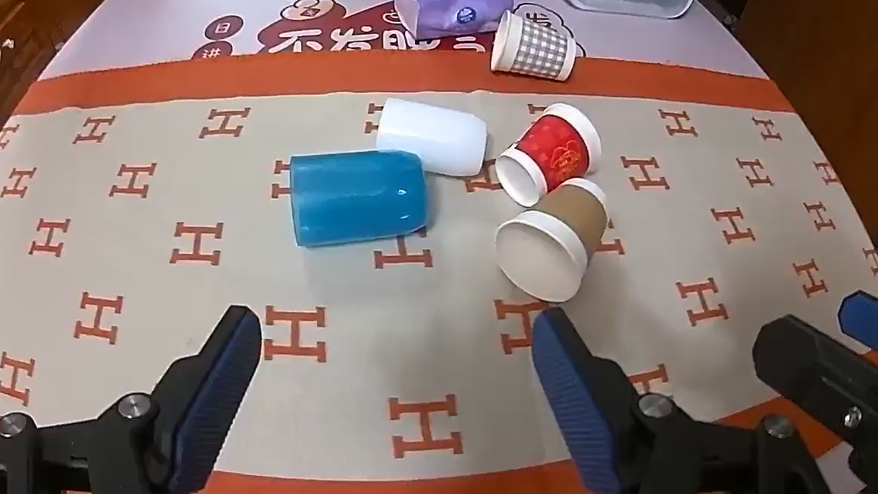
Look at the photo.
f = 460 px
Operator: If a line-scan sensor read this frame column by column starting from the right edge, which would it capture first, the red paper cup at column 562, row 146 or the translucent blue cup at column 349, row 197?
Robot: The red paper cup.
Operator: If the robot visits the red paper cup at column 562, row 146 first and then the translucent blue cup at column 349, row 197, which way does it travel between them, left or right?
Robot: Left.
